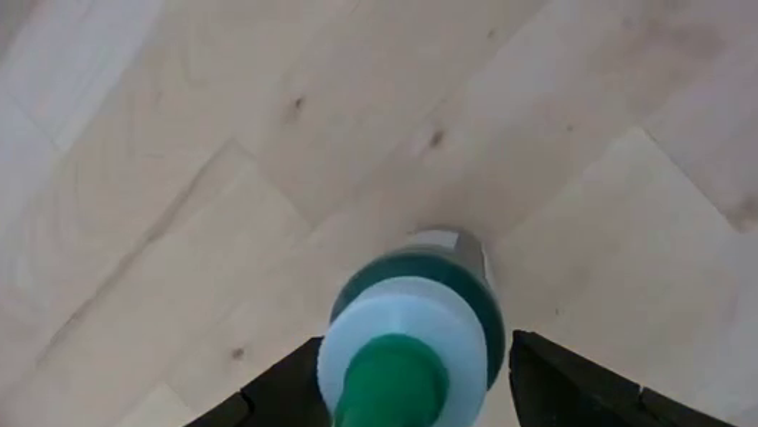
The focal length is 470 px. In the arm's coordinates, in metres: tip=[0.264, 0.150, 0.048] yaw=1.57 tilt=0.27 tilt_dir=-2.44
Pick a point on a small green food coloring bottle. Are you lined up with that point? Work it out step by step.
Small green food coloring bottle: at (414, 345)
Spot straight below the gripper: (418, 344)
Gap right in the picture: about 0.002 m
Gap up in the picture: about 0.009 m
Picture right, in the arm's axes = (cos(yaw), sin(yaw)) = (cos(1.57), sin(1.57)) = (0.001, 1.000)
Picture up, in the arm's axes = (-sin(yaw), cos(yaw)) = (-1.000, 0.001)
Move = gap right * picture right + gap up * picture up = 0.002 * (0.001, 1.000) + 0.009 * (-1.000, 0.001) = (-0.009, 0.002) m
Target = tip + move = (0.264, 0.150) + (-0.009, 0.002) = (0.255, 0.152) m
Length of the move = sqrt((-0.009)^2 + 0.002^2) = 0.009 m
Lined up (within 0.02 m)? 0.009 < 0.02, so yes
